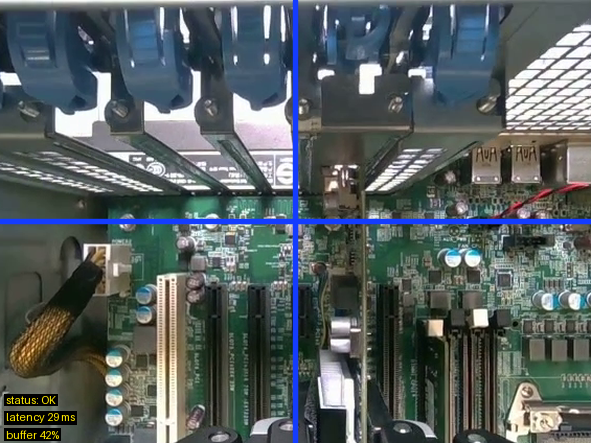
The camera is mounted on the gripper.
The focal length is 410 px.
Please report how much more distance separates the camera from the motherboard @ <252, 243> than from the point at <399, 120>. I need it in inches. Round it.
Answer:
4 in.
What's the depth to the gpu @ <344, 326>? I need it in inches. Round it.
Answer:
5 in.
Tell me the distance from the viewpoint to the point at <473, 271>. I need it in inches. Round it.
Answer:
8 in.
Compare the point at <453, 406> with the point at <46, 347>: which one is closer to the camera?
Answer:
The point at <46, 347>.
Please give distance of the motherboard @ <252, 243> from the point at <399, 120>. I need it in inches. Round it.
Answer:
5 in.
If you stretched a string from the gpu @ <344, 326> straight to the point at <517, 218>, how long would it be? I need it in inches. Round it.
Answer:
4 in.
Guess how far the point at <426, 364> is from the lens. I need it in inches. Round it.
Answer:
7 in.
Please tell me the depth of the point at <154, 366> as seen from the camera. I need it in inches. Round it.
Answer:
8 in.
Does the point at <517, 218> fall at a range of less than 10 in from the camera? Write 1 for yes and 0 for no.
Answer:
1
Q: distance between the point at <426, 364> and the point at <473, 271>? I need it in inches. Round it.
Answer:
2 in.
